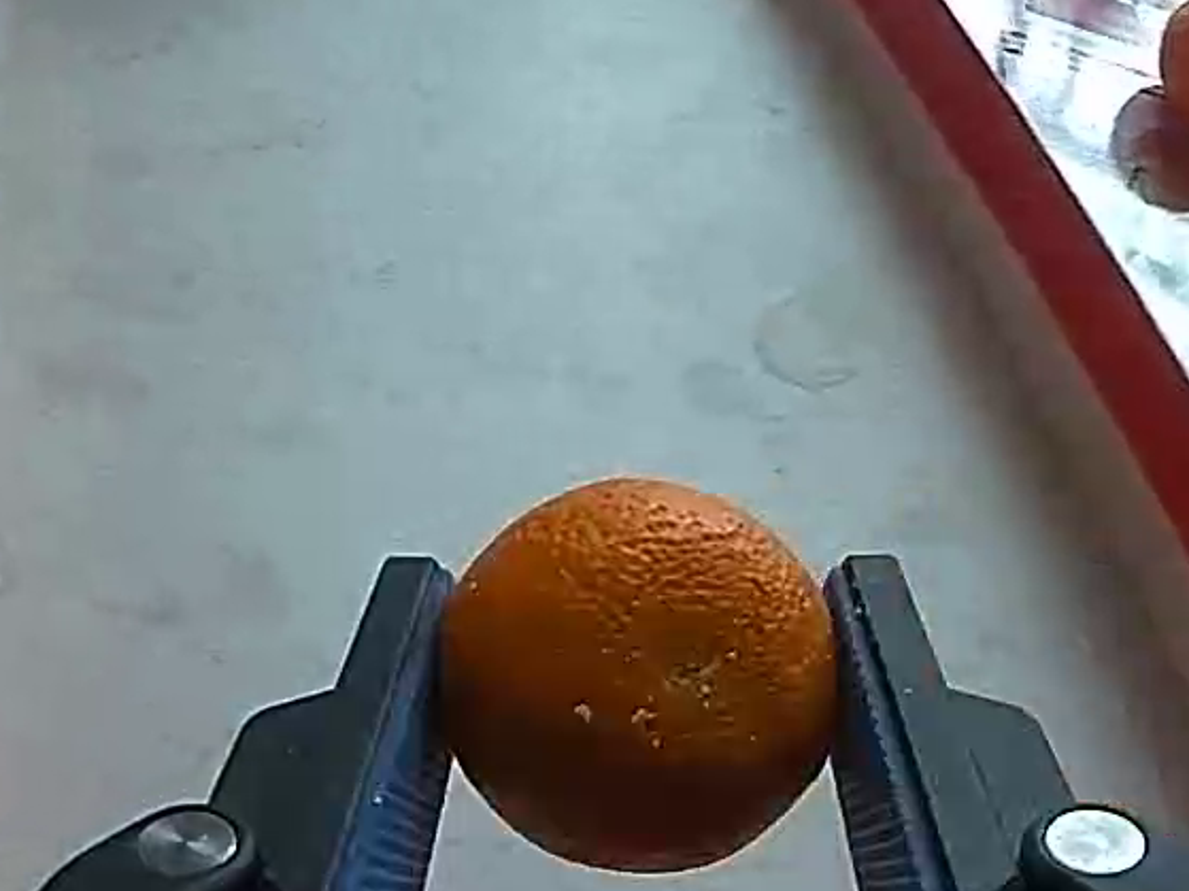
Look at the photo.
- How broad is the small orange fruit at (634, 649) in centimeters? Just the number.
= 3.3
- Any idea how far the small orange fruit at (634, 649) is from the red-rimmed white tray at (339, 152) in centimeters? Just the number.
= 16.0
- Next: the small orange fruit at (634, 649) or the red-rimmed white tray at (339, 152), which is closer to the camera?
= small orange fruit
